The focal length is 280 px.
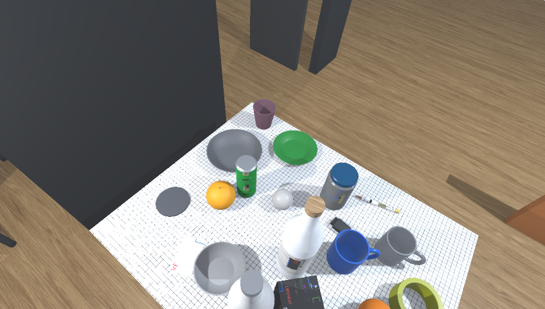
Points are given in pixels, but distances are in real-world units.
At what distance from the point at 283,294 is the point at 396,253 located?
1.024ft

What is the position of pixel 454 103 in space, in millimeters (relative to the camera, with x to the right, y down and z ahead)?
(1336, -376, 2038)

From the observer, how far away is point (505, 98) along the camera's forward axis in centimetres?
211.4

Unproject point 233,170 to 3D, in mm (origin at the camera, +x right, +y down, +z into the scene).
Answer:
(-112, 47, 798)

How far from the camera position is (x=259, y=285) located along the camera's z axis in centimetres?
35.4

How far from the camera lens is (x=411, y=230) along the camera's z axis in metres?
0.742

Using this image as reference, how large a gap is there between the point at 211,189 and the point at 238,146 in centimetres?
21.0

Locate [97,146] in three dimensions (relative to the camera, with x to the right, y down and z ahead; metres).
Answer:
(-0.479, -0.022, 0.757)

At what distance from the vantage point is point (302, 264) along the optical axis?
55.7cm

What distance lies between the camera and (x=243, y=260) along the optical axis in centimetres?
63.4

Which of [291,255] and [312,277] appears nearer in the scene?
[312,277]

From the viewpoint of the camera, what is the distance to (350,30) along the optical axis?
2.585 metres

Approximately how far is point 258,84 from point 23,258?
1592 mm

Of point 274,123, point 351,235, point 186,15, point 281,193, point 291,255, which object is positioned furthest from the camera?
point 274,123

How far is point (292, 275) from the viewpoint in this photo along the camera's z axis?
618 mm

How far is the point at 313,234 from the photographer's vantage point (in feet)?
1.571

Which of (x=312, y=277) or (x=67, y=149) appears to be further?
(x=67, y=149)

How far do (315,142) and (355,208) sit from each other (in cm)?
25.1

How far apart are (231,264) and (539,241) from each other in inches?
64.50

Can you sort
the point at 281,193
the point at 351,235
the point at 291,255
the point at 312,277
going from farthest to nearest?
1. the point at 281,193
2. the point at 351,235
3. the point at 291,255
4. the point at 312,277

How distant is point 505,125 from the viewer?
1926 millimetres

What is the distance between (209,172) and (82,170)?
34.1 cm
